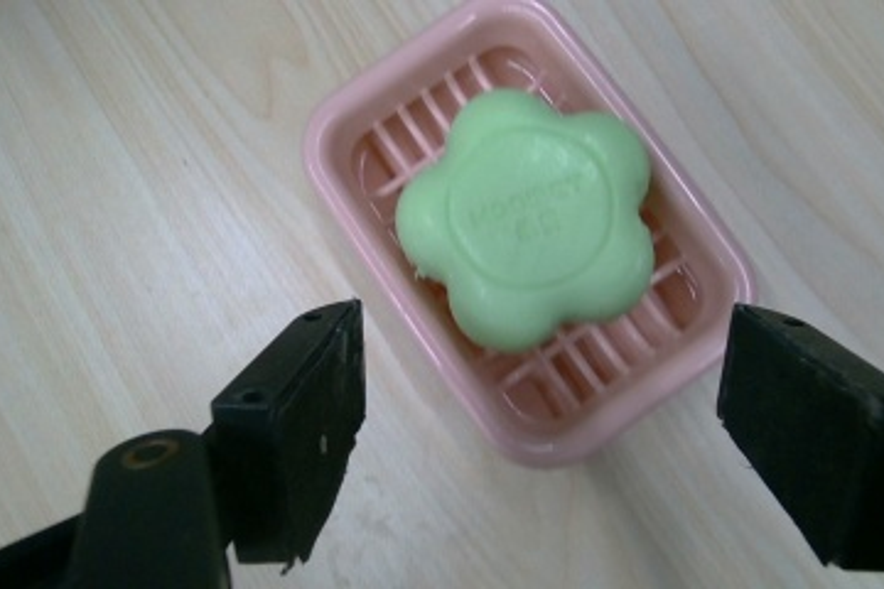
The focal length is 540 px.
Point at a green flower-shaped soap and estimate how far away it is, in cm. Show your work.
Pixel: (521, 229)
Edges: (519, 91), (528, 346)
Apparent span = √((528 − 519)² + (346 − 91)²) = 255 px
Physical span ≈ 6.2 cm
Depth = focal length × physical span / apparent span = 540 × 6.2 / 255 = 13.1 cm
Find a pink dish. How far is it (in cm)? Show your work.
Pixel: (553, 398)
Edges: (400, 46), (655, 404)
Apparent span = √((655 − 400)² + (404 − 46)²) = 440 px
Physical span ≈ 12.0 cm
Depth = focal length × physical span / apparent span = 540 × 12.0 / 440 = 14.7 cm
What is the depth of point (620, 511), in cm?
16.6
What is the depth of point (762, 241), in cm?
17.1
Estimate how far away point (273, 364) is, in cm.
7.4
